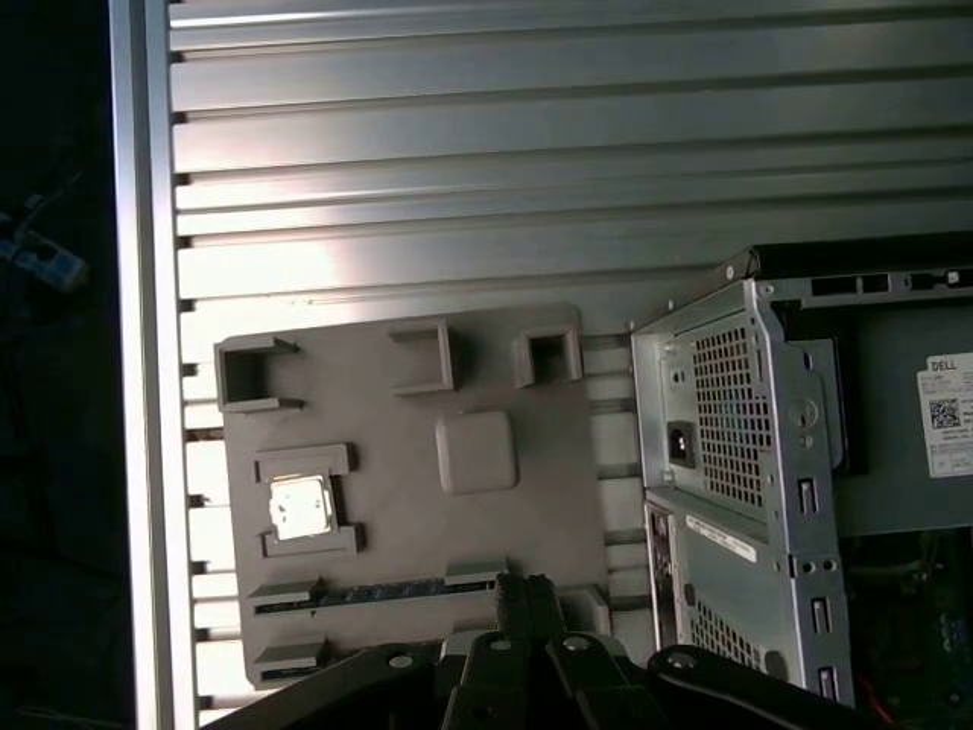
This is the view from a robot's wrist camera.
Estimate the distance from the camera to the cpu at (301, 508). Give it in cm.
It's 34.3cm away.
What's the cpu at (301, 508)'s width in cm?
Something like 3.6cm.
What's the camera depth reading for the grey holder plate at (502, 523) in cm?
Roughly 35.7cm.
